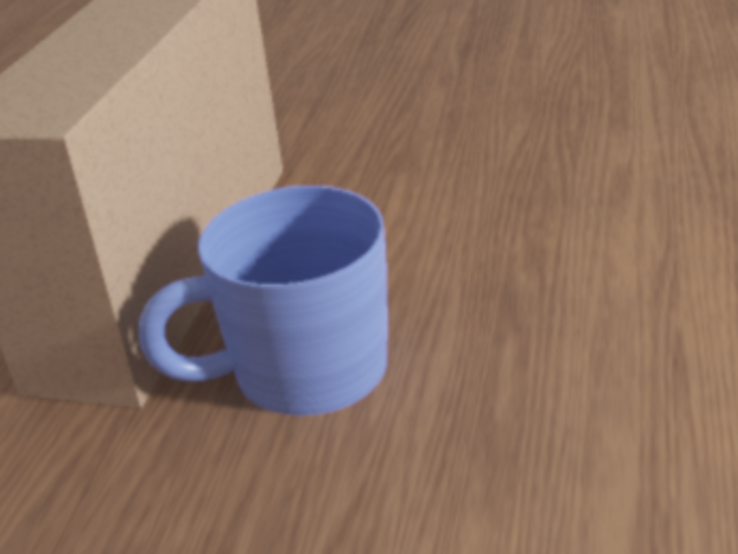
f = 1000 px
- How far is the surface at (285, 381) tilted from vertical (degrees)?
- 5°
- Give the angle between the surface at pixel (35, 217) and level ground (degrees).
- 90°
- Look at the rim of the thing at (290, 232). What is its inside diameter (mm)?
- 74 millimeters
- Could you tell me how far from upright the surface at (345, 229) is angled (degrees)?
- 3°
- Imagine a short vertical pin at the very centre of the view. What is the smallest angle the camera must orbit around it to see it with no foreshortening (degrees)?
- 35°
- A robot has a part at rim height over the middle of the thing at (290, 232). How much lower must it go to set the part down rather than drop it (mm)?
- 67 millimeters
